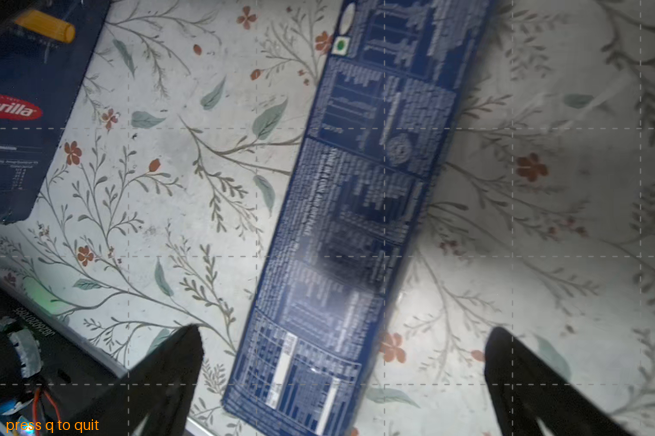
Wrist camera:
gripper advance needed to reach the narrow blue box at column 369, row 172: 6.5 centimeters
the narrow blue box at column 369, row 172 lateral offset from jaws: right: 1.1 centimeters
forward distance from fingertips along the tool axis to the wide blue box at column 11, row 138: 13.1 centimeters
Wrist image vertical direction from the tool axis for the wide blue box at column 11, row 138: up
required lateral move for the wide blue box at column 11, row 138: left
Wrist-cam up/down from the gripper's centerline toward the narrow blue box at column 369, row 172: up
